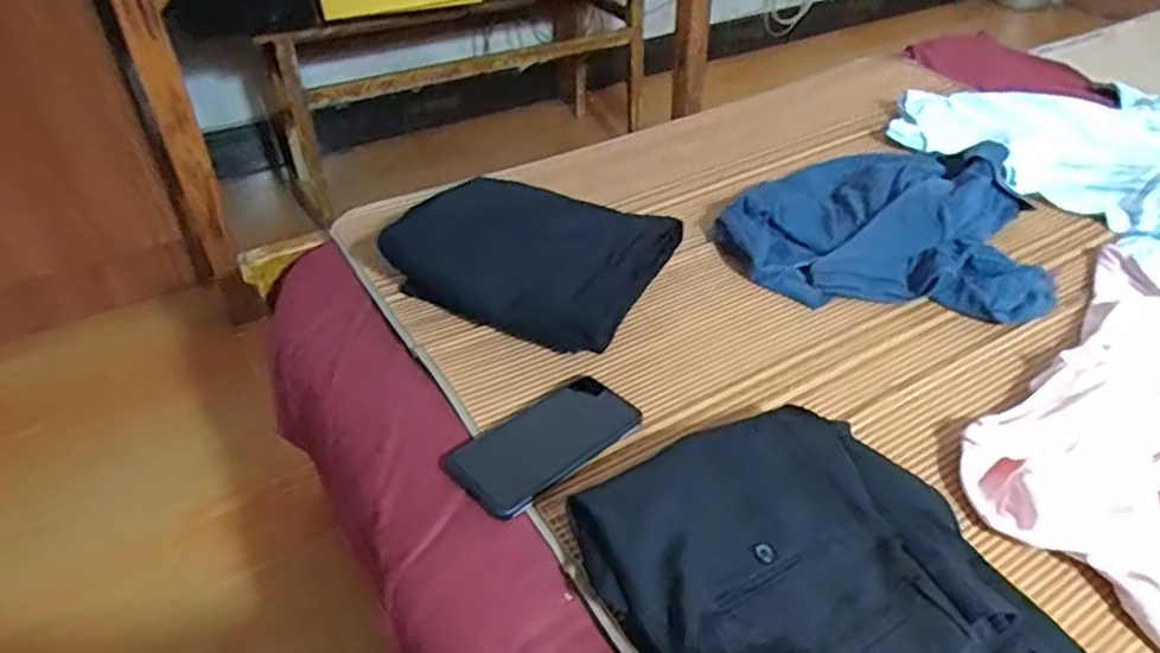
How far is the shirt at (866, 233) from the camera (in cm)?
84.5
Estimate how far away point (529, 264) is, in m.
0.756
